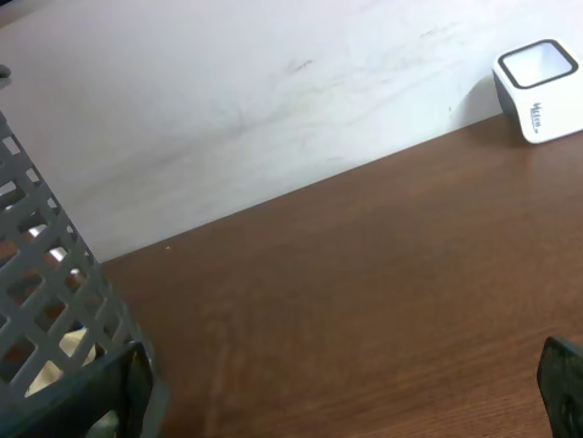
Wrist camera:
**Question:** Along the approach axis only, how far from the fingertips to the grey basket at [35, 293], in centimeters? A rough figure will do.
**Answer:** 12 centimeters

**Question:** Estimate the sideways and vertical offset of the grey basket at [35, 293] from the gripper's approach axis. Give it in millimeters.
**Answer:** 190 millimeters to the left / 73 millimeters down

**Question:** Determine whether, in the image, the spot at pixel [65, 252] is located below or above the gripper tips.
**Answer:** above

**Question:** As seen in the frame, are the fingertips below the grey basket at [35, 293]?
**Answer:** yes

